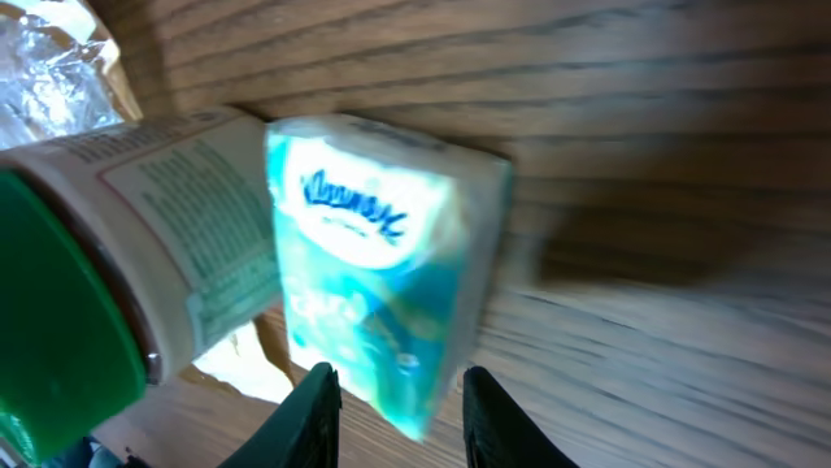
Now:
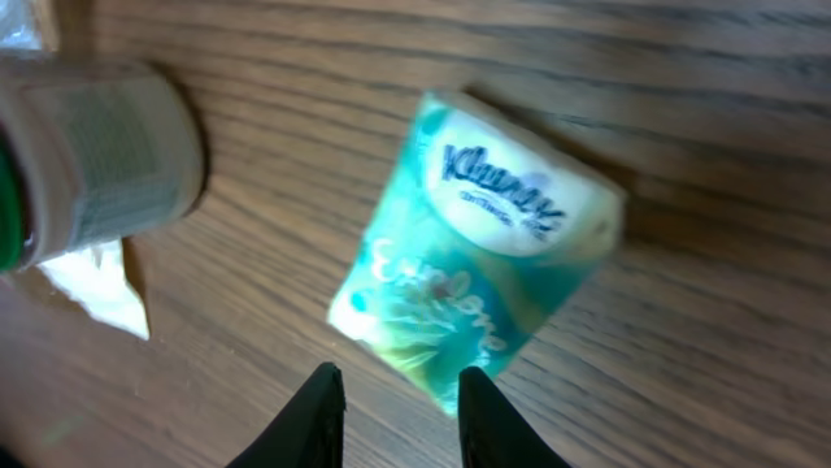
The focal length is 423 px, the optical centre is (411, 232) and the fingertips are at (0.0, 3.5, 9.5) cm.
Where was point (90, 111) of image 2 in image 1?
[180, 177]
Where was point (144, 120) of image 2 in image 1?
[243, 173]
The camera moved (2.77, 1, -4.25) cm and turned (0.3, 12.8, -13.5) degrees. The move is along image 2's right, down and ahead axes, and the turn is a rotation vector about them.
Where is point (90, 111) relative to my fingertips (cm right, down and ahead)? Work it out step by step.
In image 1: (180, 177)
Lens distortion: small, but the parallax is too slight for a reliable depth
Estimated depth ~ 12.7 cm
Right of the camera ~ -9.8 cm
Down from the camera ~ -3.7 cm
Offset = (right, down, depth) - fingertips = (-9.8, -3.7, 12.7) - (0.0, 3.5, 9.5) = (-9.8, -7.2, 3.2) cm
Between the fingers? no
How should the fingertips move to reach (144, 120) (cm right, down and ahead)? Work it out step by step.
In image 1: (243, 173)
Lens distortion: small
Without the rotation = (243, 173) rotated by (-0.3, -12.8, 13.5) degrees = (144, 114)
Parallax in y = 114 - 120 = -6 px, too small to triangulate
Estimated depth ~ 14.1 cm
Right of the camera = (x - centre x) * depth / focal length = (144 - 411) * 14.1 / 423 = -8.9 cm
Down from the camera = (y - centre y) * depth / focal length = (120 - 232) * 14.1 / 423 = -3.7 cm
Offset = (right, down, depth) - fingertips = (-8.9, -3.7, 14.1) - (0.0, 3.5, 9.5) = (-8.9, -7.2, 4.6) cm
Between the fingers? no
